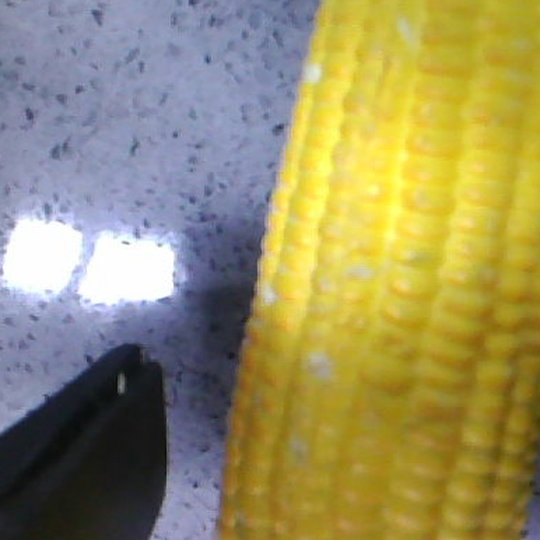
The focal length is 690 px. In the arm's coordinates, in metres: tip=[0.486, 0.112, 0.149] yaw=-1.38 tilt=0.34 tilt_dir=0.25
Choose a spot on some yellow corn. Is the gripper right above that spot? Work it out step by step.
Yellow corn: at (395, 377)
Where the gripper would land: (365, 389)
Error right in the image: about 0.004 m
Error up in the image: about 0.007 m
Image right, in the arm's axes = (cos(yaw), sin(yaw)) = (cos(-1.38), sin(-1.38)) = (0.190, -0.982)
Image up, in the arm's axes = (-sin(yaw), cos(yaw)) = (0.982, 0.190)
Move = error right * image right + error up * image up = 0.004 * (0.190, -0.982) + 0.007 * (0.982, 0.190) = (0.008, -0.003) m
Target = tip + move = (0.486, 0.112) + (0.008, -0.003) = (0.494, 0.109) m
Length of the move = sqrt(0.008^2 + (-0.003)^2) = 0.009 m
Lined up (within 0.02 m)? 0.009 < 0.02, so yes
